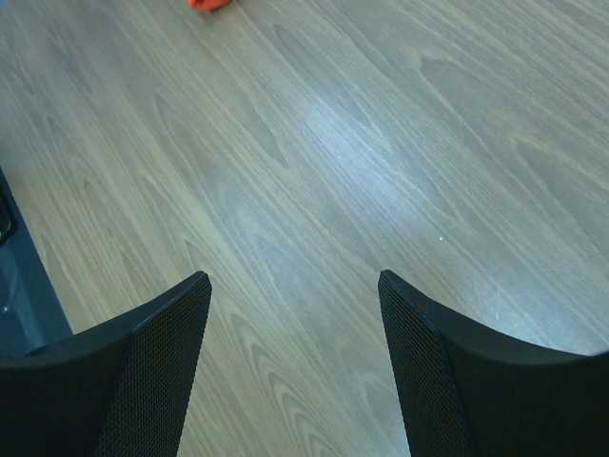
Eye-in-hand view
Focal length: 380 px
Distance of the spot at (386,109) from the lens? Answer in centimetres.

32.7 centimetres.

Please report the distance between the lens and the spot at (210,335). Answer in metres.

0.362 metres.

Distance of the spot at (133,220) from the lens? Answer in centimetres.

41.4 centimetres.

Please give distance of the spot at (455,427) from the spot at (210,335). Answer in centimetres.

31.9 centimetres.

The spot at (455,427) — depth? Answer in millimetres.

74 millimetres.

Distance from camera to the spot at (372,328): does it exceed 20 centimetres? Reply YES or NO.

YES.

